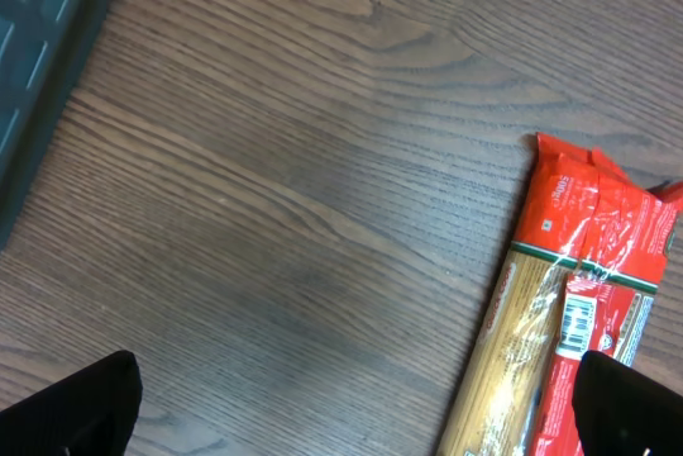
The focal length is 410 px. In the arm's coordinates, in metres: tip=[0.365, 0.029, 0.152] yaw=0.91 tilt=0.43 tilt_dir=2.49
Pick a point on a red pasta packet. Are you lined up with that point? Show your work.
Red pasta packet: pixel (609, 219)
Going straight down, the gripper lands at: (349, 278)
Error right in the image ~ 0.137 m
Error up in the image ~ 0.038 m
Image right, in the arm's axes = (cos(yaw), sin(yaw)) = (cos(0.91), sin(0.91)) = (0.614, 0.790)
Image up, in the arm's axes = (-sin(yaw), cos(yaw)) = (-0.790, 0.614)
Move = error right * image right + error up * image up = 0.137 * (0.614, 0.790) + 0.038 * (-0.790, 0.614) = (0.054, 0.132) m
New position = tip + move = (0.365, 0.029) + (0.054, 0.132) = (0.419, 0.161) m
Length of the move = sqrt(0.054**2 + 0.132**2) = 0.143 m
Lined up (within 0.02 m)? 0.143 >= 0.02, so no
